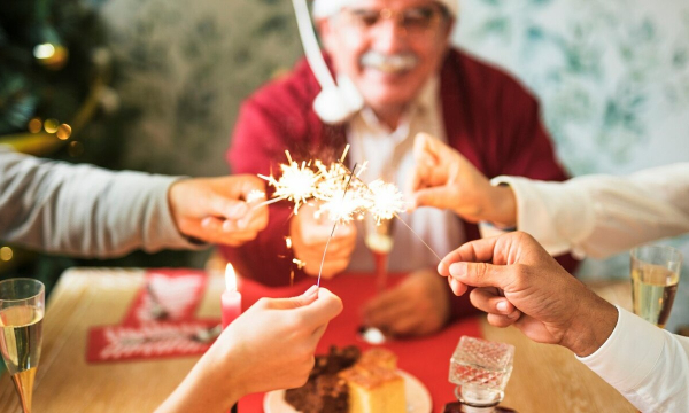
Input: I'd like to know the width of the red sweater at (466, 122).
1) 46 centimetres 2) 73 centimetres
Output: 1) 46 centimetres
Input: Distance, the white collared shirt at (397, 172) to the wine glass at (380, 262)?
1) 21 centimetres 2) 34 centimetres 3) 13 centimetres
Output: 1) 21 centimetres
